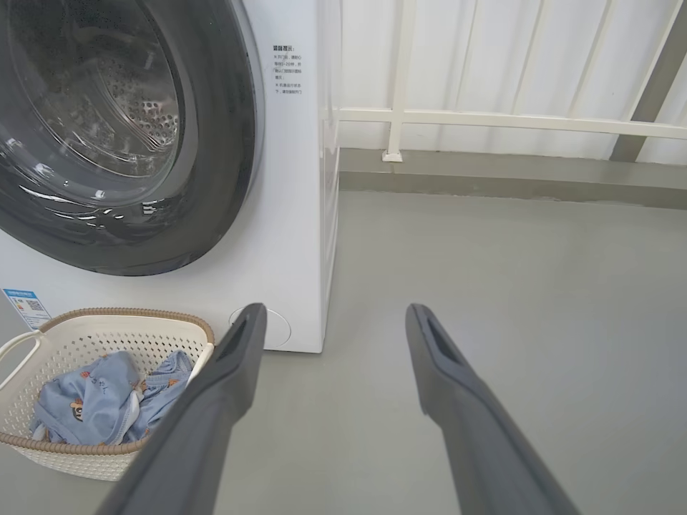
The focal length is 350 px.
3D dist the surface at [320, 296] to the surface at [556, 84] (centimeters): 112.9
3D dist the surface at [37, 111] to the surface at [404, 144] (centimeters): 115.3
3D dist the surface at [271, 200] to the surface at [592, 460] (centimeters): 57.3
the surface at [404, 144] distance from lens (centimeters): 137.5
